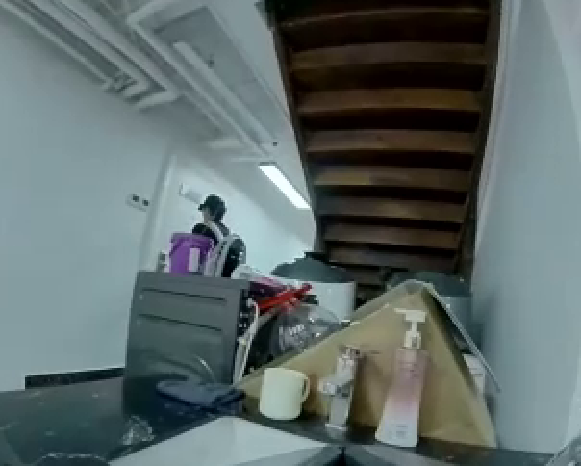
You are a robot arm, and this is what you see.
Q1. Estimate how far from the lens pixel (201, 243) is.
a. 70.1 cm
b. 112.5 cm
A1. b

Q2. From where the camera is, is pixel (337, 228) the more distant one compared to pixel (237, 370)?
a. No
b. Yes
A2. b

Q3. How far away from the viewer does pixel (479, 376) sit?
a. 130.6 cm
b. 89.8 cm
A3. b

